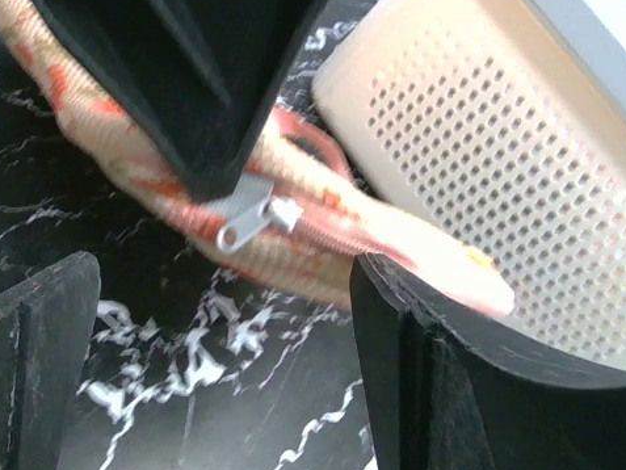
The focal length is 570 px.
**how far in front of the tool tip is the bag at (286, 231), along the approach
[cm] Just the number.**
1.3

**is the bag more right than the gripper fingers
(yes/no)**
yes

